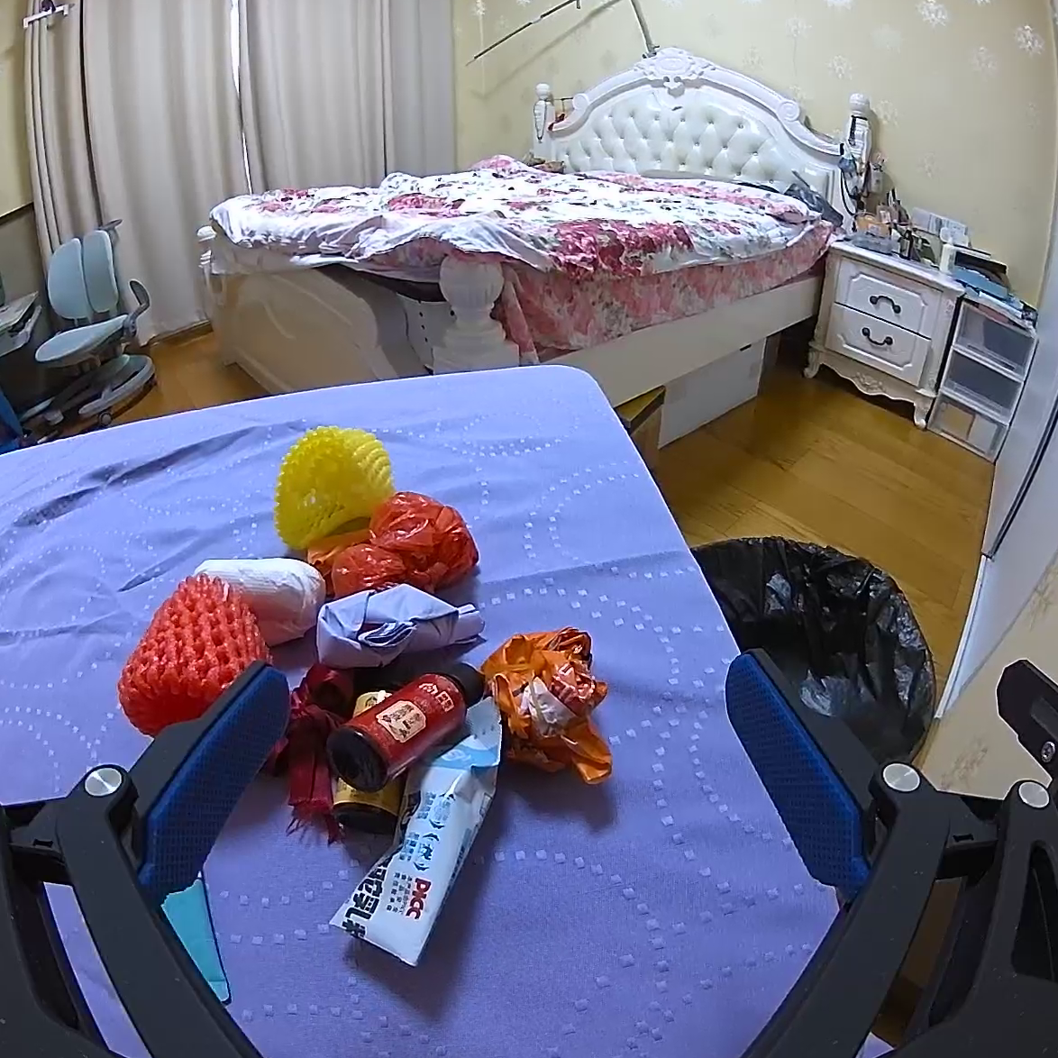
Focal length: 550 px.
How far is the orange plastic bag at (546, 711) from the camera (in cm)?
18.5
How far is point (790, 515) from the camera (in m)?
1.229
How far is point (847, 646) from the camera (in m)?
0.421
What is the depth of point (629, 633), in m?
0.240
